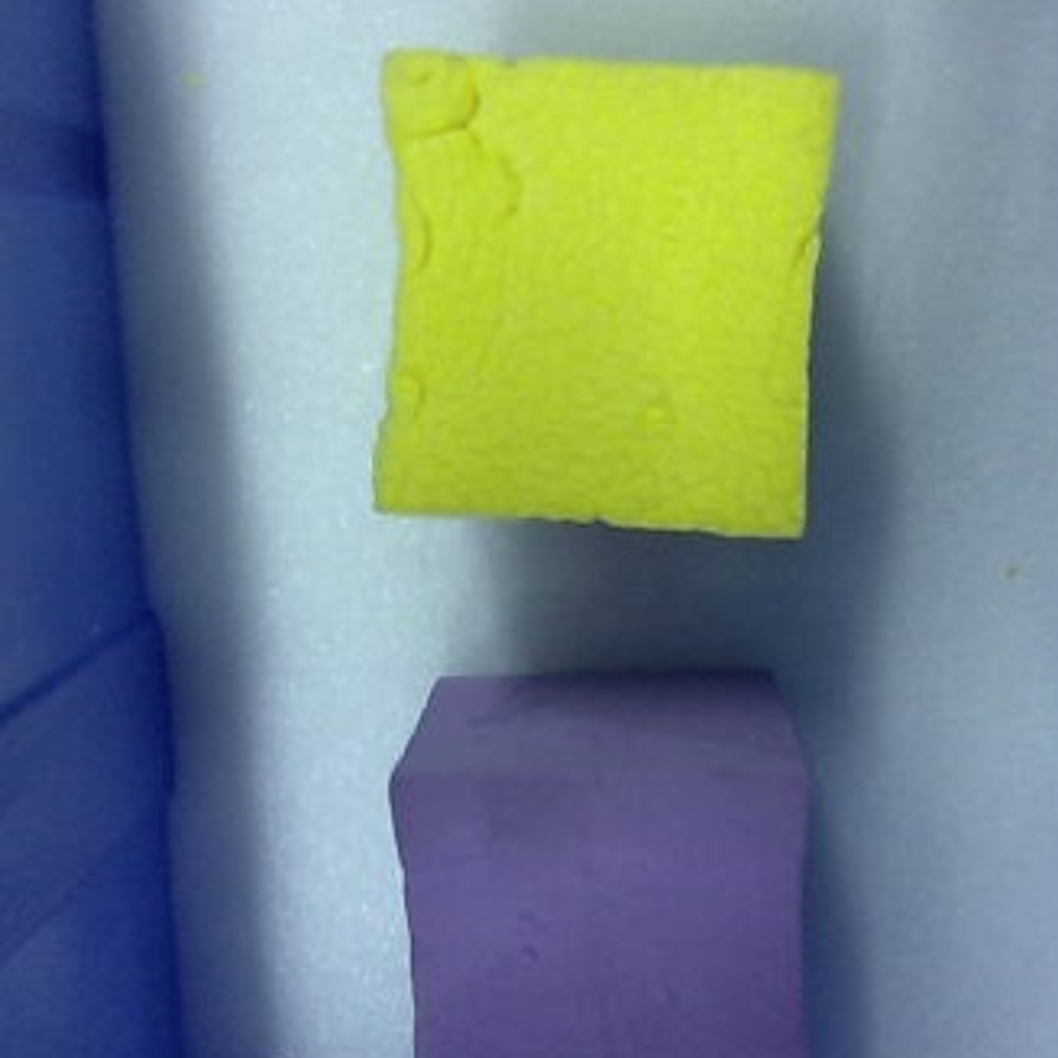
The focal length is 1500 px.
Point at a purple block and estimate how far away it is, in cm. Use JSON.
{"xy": [603, 829], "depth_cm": 21.0}
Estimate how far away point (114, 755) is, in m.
0.244
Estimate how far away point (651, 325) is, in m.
0.196
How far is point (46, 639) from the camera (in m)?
0.226
